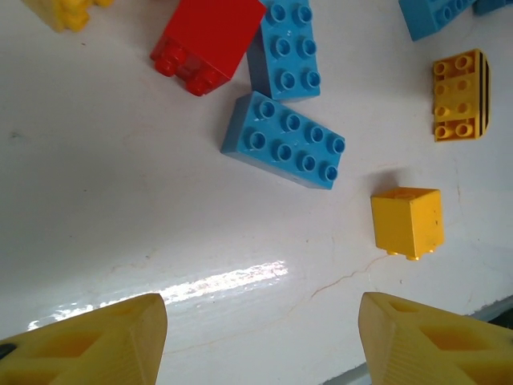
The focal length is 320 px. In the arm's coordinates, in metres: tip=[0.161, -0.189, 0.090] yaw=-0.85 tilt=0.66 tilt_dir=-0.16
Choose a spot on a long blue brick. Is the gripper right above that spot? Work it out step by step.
Long blue brick: at (282, 140)
Going straight down, the gripper lands at: (184, 256)
Gap right in the image ≈ 0.045 m
Gap up in the image ≈ 0.057 m
Image right, in the arm's axes = (cos(yaw), sin(yaw)) = (cos(-0.85), sin(-0.85)) = (0.660, -0.751)
Image up, in the arm's axes = (-sin(yaw), cos(yaw)) = (0.751, 0.660)
Move = gap right * image right + gap up * image up = 0.045 * (0.660, -0.751) + 0.057 * (0.751, 0.660) = (0.073, 0.004) m
Goal = tip + move = (0.161, -0.189) + (0.073, 0.004) = (0.234, -0.185) m
Length of the move = sqrt(0.073^2 + 0.004^2) = 0.073 m
Lined up (within 0.02 m)? 0.073 >= 0.02, so no
